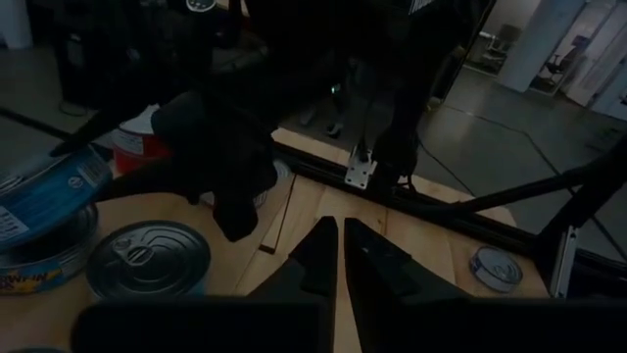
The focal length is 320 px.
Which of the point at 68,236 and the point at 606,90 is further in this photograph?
the point at 606,90

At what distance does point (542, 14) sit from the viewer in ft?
15.478

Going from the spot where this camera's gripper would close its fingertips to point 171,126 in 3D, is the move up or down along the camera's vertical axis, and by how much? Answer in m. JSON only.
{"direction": "up", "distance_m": 0.053}

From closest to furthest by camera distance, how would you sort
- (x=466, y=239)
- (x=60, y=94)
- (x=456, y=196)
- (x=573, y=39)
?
1. (x=466, y=239)
2. (x=456, y=196)
3. (x=60, y=94)
4. (x=573, y=39)

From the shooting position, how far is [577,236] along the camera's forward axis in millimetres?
615

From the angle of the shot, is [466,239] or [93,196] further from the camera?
[466,239]

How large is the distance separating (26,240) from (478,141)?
160.44 inches

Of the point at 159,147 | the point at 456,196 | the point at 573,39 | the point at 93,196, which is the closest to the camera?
the point at 93,196

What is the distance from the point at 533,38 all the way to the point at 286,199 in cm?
592.6

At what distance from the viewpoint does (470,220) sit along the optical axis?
70.8 centimetres

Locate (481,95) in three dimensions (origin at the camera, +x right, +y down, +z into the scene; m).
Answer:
(2.713, -1.372, 5.151)

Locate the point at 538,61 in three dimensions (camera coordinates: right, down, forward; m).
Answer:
(3.548, -1.883, 4.995)

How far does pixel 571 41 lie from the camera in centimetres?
486.8

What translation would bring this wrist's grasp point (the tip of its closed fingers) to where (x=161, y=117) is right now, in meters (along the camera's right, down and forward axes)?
(-0.108, -0.059, 0.091)

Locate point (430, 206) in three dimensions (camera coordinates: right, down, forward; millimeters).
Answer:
(255, 60, 702)

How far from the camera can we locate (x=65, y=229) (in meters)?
0.245

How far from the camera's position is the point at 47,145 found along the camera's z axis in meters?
1.796

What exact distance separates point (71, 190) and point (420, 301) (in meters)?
0.256

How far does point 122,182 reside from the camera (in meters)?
0.233

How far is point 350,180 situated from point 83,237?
0.532 metres

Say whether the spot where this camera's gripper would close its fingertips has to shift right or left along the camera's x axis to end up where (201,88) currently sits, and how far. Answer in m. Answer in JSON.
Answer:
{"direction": "left", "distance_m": 0.085}

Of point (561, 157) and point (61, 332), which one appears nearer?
point (61, 332)

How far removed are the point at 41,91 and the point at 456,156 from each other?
3.517 metres

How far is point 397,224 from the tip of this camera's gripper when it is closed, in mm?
575

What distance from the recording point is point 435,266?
0.585m

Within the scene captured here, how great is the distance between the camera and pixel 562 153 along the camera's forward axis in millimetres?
4069

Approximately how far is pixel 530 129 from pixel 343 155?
4783mm
